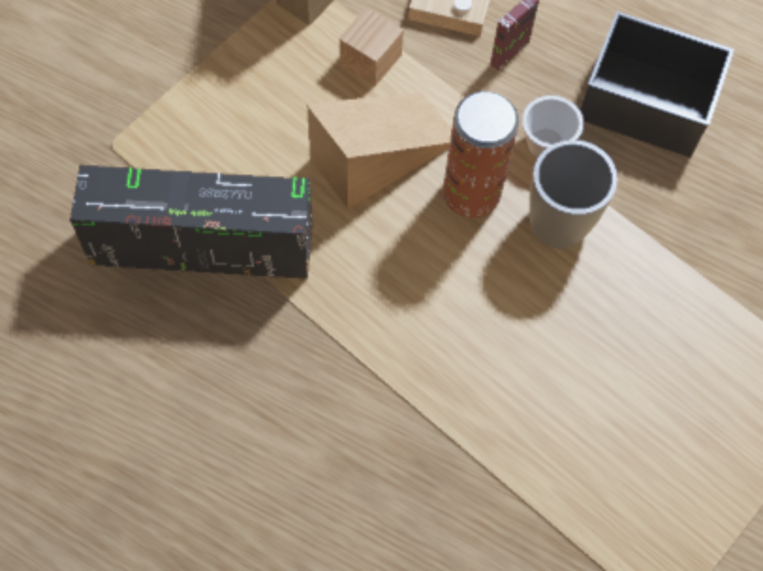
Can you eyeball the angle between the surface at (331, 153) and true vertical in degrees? 1
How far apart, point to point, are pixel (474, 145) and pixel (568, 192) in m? 0.15
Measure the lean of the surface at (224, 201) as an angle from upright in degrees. 90
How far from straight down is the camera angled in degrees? 23
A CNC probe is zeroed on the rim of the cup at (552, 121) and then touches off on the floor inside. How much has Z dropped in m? 0.04
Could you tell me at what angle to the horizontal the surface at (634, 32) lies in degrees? 90
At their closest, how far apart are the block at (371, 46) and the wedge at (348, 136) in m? 0.03
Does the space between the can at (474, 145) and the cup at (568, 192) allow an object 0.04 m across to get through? No.
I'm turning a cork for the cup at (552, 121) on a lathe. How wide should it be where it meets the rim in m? 0.05
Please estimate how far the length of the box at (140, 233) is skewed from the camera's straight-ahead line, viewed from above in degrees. 90
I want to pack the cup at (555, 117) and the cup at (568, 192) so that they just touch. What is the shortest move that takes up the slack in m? 0.02
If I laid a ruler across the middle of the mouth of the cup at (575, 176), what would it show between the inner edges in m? 0.06
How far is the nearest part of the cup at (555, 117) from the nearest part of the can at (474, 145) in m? 0.03
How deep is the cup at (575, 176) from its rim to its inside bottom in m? 0.09
